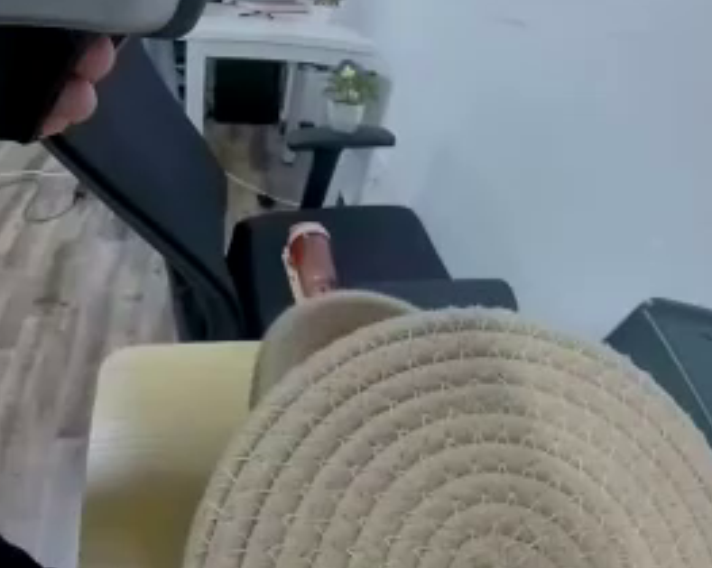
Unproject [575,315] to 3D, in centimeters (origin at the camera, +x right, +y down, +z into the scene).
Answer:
(34.0, 3.2, 61.9)

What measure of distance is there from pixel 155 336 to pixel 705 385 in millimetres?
1271

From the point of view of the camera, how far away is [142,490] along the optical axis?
201mm

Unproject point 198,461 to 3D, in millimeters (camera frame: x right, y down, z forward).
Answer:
(-96, 102, 223)

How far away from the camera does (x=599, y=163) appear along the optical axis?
0.594 m

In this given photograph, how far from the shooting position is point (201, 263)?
1.705ft

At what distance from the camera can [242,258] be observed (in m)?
0.886

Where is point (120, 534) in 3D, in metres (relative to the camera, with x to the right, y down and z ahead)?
(-0.133, 0.129, 0.179)

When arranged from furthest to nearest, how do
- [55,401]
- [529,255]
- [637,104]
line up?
1. [55,401]
2. [529,255]
3. [637,104]

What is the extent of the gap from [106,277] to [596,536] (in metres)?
1.540

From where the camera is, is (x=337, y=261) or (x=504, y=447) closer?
(x=504, y=447)

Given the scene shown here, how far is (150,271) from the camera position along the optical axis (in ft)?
4.545

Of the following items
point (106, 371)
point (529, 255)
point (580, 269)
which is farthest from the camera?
point (529, 255)

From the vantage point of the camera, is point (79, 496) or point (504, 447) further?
point (79, 496)

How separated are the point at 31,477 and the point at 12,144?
80.18 inches

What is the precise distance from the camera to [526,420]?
0.095 metres

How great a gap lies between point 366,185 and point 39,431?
1315 mm

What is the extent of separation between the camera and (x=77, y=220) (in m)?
1.530

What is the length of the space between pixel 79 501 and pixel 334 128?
3.355ft

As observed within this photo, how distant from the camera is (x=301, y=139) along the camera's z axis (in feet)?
2.949

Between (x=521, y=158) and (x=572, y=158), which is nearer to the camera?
(x=572, y=158)

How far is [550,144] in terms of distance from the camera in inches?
27.49

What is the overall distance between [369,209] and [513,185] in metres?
0.363
